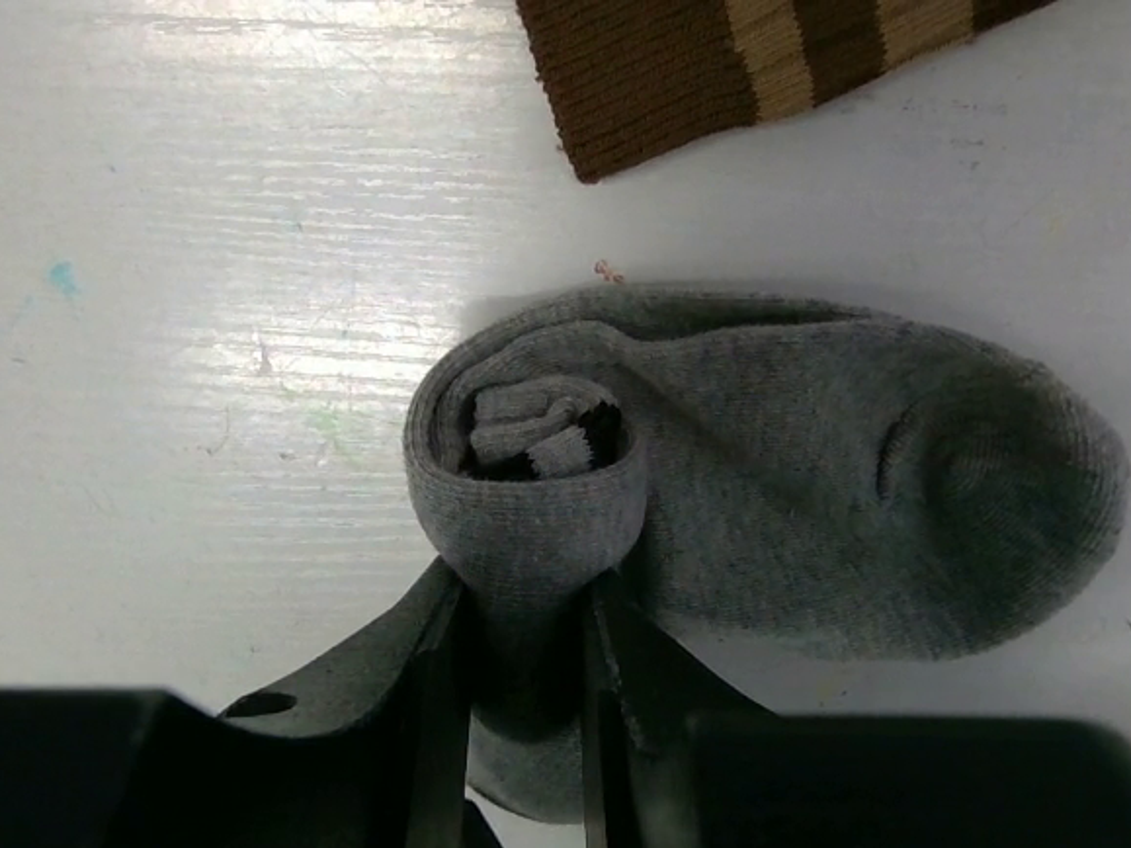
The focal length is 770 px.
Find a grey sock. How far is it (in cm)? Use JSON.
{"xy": [829, 479], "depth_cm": 14.2}
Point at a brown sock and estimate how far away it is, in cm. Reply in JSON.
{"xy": [641, 77], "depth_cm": 11.4}
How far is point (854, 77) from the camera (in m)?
0.113
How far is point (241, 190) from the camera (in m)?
0.136
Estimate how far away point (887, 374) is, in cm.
13.2
